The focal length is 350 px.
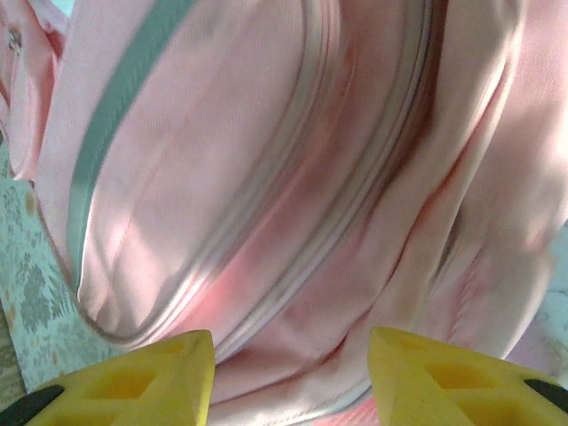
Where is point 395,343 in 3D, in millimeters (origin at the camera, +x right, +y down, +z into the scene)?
(25, 30, 79)

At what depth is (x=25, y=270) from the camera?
598 millimetres

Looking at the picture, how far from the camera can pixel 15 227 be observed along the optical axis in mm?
613

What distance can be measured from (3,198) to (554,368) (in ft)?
2.686

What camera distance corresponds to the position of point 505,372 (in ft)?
0.215

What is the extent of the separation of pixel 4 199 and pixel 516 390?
0.805 m

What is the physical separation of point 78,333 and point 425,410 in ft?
1.821

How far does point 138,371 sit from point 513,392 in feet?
0.232

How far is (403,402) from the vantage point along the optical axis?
6.9cm

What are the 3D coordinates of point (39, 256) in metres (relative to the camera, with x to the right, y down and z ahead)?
(-0.400, 0.072, 0.555)

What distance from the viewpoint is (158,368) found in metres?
0.070

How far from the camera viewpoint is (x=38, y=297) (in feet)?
1.874

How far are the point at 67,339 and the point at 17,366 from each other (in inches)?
12.98

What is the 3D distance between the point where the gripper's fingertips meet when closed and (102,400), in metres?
0.047

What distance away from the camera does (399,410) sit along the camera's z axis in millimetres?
71

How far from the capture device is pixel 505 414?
59 millimetres

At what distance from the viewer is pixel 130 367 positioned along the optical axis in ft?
0.233

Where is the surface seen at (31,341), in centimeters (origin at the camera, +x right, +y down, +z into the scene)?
(-45.2, 22.8, 60.7)

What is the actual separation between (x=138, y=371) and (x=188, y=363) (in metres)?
0.010
